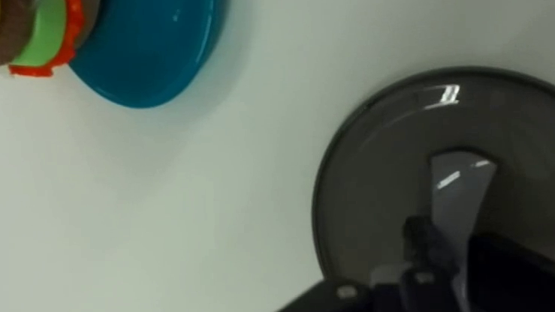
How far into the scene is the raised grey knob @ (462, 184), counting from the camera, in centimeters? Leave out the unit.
16.3
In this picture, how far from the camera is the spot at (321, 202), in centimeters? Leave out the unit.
19.8
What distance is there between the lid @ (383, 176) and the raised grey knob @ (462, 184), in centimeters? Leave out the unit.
2.9
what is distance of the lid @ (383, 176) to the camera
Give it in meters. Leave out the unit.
0.183
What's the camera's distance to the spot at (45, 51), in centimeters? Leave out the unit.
21.8
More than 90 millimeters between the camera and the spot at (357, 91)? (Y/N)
Y.
